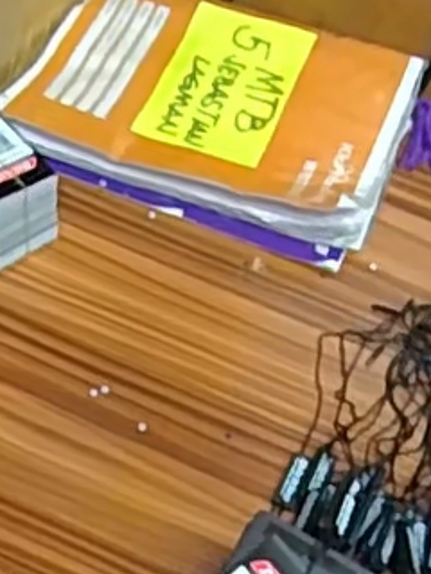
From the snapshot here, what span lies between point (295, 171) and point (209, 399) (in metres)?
0.14

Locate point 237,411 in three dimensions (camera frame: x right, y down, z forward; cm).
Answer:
(1.0, 5.7, 47.2)

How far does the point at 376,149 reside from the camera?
567mm

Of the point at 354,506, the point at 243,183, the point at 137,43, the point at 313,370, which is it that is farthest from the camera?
the point at 137,43

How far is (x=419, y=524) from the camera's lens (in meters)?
0.43

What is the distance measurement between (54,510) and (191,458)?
63mm

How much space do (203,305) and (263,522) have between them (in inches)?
5.94

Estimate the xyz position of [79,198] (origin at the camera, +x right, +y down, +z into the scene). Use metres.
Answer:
(-0.071, -0.046, 0.546)

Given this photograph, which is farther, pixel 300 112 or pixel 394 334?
pixel 300 112

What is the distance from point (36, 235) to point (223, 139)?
12.0 centimetres

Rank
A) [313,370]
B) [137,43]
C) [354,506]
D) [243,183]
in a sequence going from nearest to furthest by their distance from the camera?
[354,506] → [313,370] → [243,183] → [137,43]

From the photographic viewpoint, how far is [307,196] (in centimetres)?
54.0

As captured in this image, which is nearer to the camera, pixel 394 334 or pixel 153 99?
pixel 394 334

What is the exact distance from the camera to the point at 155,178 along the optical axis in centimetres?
54.4

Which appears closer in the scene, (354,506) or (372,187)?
(354,506)

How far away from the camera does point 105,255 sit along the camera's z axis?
0.53m

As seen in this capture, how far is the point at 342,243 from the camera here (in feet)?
1.76

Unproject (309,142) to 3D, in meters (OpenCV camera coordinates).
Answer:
(0.051, -0.078, 0.567)

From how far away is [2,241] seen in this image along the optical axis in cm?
49.7

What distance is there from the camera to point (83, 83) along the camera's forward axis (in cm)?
58.7

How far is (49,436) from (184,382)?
0.07m

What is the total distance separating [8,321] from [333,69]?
0.24 meters

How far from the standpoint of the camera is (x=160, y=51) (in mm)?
602
